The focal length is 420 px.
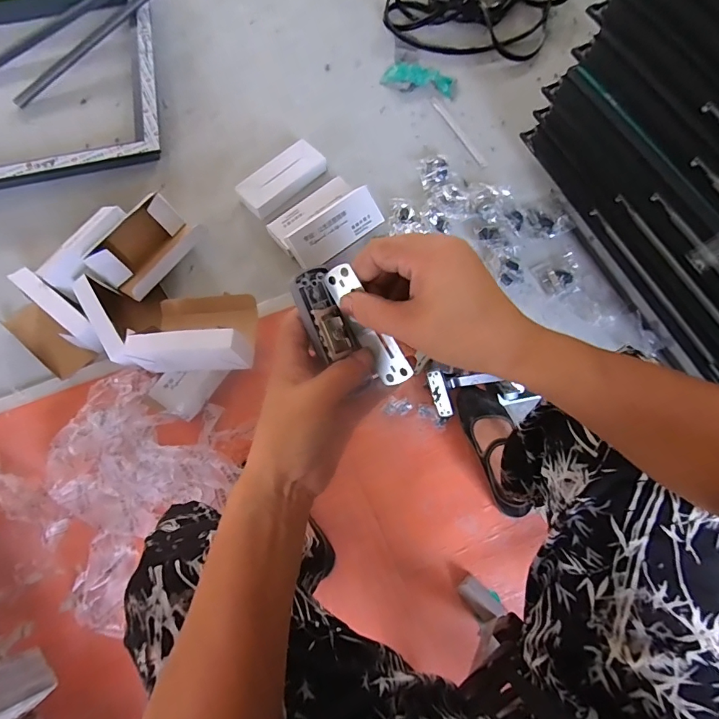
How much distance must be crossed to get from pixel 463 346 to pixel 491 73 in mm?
1303

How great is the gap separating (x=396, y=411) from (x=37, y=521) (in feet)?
2.270

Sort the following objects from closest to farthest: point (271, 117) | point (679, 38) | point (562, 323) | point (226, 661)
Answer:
point (226, 661)
point (679, 38)
point (562, 323)
point (271, 117)

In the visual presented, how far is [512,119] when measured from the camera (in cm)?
113.6

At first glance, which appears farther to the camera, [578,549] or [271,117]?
[271,117]

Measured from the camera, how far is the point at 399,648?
72.4 cm

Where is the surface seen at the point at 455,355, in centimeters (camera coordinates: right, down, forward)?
(6.0, -0.3, 26.2)

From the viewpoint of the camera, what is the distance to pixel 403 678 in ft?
1.220

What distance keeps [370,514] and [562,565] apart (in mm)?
440

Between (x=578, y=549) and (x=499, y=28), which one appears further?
(x=499, y=28)

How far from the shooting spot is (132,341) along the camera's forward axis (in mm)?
798

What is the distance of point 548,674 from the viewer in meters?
0.403

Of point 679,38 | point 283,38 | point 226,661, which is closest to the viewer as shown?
point 226,661

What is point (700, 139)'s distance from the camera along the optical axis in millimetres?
720

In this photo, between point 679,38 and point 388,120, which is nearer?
point 679,38

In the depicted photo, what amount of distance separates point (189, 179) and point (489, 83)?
886 millimetres

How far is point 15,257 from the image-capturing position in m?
1.012

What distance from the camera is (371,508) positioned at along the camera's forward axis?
0.790 metres

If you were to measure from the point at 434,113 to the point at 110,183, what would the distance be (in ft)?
2.895

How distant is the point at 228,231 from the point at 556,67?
104.7 cm

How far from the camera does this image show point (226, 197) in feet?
3.411

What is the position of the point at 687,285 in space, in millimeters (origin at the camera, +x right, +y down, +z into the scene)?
(635, -143, 813)

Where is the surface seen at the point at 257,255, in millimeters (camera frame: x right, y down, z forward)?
(-250, -256, 1028)
